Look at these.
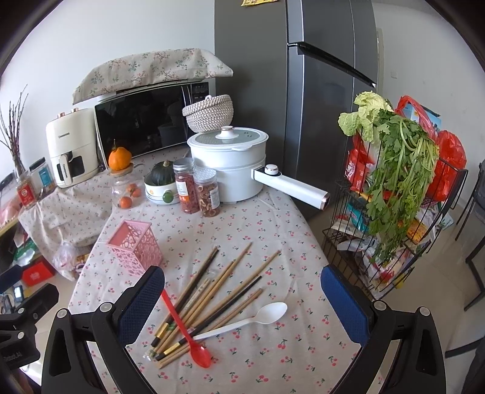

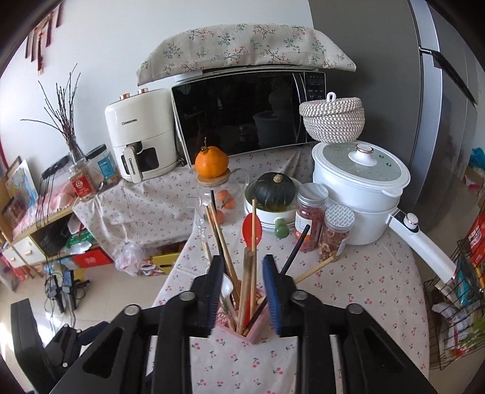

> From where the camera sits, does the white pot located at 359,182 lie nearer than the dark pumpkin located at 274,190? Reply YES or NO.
YES.
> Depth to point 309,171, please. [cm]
66.1cm.
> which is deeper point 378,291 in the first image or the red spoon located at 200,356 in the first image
Point 378,291 in the first image.
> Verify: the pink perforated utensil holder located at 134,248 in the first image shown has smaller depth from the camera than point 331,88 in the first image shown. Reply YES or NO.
YES.
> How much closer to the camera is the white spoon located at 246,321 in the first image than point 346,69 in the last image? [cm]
9.5cm.
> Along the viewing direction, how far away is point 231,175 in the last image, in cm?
46.8cm.
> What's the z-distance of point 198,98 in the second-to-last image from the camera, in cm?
60.5cm.
